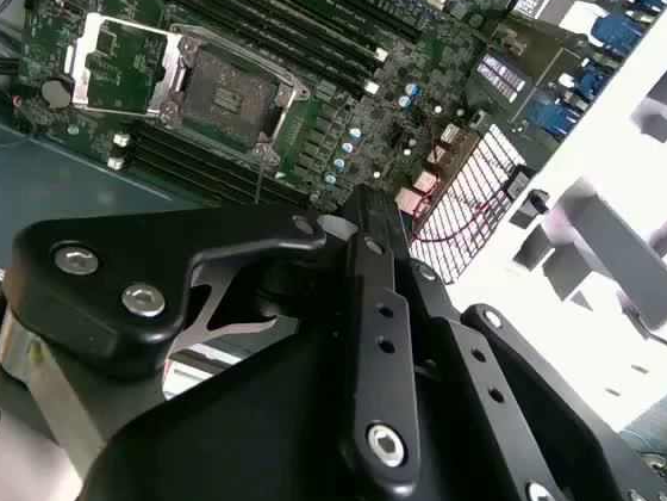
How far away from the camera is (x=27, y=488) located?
0.374m

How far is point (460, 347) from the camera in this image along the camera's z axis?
3.60 inches

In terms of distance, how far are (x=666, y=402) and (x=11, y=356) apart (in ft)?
6.865

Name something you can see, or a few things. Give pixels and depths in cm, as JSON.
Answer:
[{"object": "socket", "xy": [231, 91], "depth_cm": 33.2}]

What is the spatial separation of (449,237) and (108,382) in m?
0.227

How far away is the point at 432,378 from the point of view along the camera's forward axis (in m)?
0.092

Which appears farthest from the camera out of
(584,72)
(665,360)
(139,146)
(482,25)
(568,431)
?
(665,360)

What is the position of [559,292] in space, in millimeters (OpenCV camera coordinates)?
(191, 36, 400)

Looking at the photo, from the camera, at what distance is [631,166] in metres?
0.367

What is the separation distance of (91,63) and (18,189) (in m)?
0.101

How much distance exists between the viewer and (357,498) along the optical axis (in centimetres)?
6.0

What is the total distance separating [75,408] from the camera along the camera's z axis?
0.218 feet

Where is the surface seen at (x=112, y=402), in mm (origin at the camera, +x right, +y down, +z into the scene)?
(-32, 22, 67)

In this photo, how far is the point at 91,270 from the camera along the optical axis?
73mm

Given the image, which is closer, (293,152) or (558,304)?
(293,152)

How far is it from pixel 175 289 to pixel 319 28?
0.278 meters

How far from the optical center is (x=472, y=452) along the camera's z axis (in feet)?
0.245

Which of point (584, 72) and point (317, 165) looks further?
point (317, 165)
